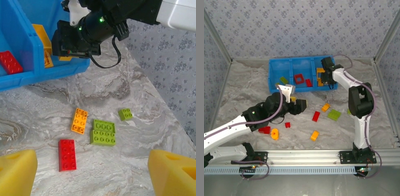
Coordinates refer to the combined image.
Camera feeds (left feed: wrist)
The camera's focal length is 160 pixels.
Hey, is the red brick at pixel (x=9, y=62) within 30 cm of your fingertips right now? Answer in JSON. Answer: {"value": false}
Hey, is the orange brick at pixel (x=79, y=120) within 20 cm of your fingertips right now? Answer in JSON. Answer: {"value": false}
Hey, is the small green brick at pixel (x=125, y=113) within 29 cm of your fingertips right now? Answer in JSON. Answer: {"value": false}
